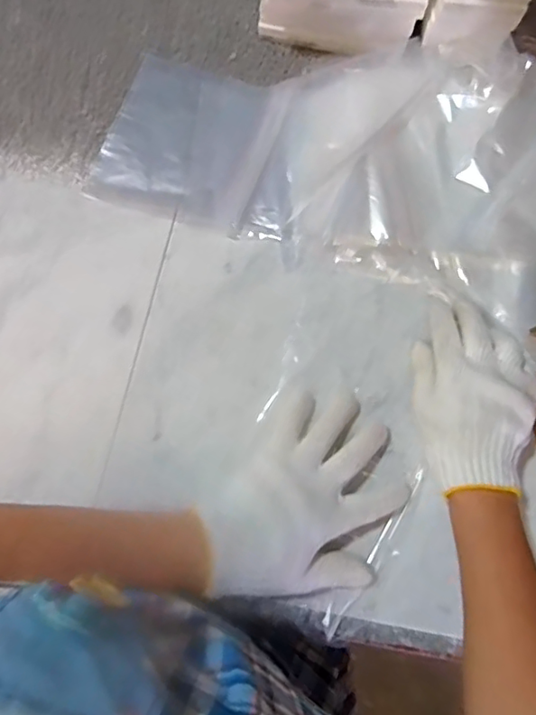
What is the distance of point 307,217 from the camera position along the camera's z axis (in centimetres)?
49.8

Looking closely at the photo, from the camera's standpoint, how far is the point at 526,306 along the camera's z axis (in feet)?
1.617

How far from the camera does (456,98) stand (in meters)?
0.511

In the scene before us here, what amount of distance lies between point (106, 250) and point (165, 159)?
0.349 ft

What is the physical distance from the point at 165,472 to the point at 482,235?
0.343m

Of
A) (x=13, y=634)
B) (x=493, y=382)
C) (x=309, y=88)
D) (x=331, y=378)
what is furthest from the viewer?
(x=309, y=88)

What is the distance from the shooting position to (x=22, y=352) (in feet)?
1.617

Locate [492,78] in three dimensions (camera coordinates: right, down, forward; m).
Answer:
(0.215, -0.267, 0.502)

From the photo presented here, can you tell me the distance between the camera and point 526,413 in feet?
1.417

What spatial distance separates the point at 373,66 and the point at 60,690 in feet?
1.793

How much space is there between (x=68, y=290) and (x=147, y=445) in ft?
0.503

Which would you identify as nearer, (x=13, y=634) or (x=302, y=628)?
(x=13, y=634)

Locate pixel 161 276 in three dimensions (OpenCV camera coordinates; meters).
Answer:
(-0.094, -0.073, 0.502)

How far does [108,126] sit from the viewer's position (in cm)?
54.4

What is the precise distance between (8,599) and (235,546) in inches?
8.26

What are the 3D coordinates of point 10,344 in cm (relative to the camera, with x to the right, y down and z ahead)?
(-21.7, -1.3, 49.4)

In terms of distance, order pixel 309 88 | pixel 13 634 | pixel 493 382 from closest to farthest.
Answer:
pixel 13 634 → pixel 493 382 → pixel 309 88

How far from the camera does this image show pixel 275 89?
54.6 centimetres

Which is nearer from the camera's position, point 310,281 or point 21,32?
point 310,281

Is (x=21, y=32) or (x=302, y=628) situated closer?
(x=302, y=628)

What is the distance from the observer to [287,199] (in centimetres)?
51.1

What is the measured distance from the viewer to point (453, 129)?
0.512 m

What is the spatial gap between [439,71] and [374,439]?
373mm
